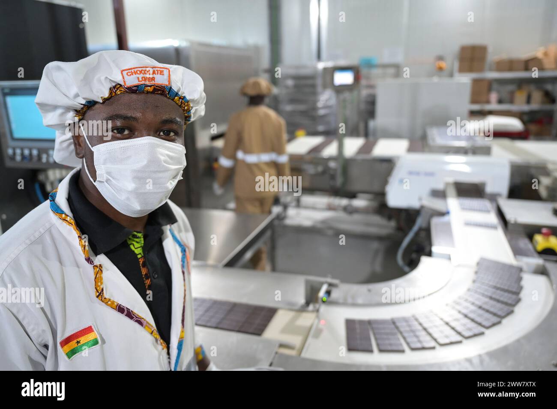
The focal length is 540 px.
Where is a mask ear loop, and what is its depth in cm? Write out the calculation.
Position in the image: (84, 156)
Opposite edges: (82, 123), (94, 184)
Span in the image = sqrt((94 - 82)^2 + (184 - 123)^2) = 62 px
Physical span ≈ 11.8 cm
Depth = focal length * physical span / span in the image = 540 * 11.8 / 62 = 102.8 cm
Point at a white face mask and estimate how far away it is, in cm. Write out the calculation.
Position in the image: (137, 172)
Opposite edges: (89, 176), (185, 166)
Span in the image = sqrt((185 - 89)^2 + (176 - 166)^2) = 97 px
Physical span ≈ 18.4 cm
Depth = focal length * physical span / span in the image = 540 * 18.4 / 97 = 102.4 cm
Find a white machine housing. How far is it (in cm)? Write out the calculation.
Position in the image: (441, 172)
Opposite edges: (387, 183), (510, 167)
Span in the image = sqrt((510 - 387)^2 + (183 - 167)^2) = 124 px
Physical span ≈ 58.2 cm
Depth = focal length * physical span / span in the image = 540 * 58.2 / 124 = 253.5 cm
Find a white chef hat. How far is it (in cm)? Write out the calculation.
Position in the image: (107, 83)
Opposite edges: (35, 102), (200, 77)
Span in the image = sqrt((200 - 35)^2 + (102 - 77)^2) = 167 px
Physical span ≈ 30.7 cm
Depth = focal length * physical span / span in the image = 540 * 30.7 / 167 = 99.3 cm
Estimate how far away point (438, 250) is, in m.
1.922
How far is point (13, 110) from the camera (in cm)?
168.3
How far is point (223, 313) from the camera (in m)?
1.633
